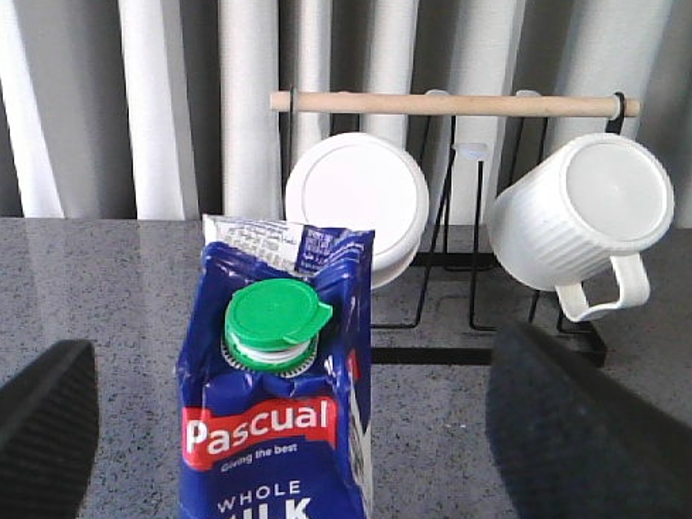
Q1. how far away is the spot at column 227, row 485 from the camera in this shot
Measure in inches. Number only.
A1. 8.8

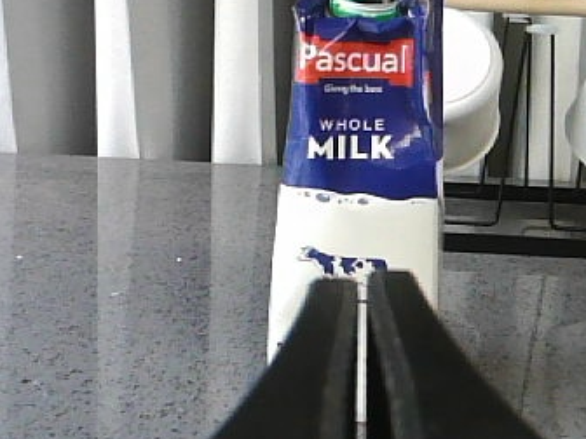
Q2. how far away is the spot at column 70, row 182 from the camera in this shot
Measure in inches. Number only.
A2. 28.8

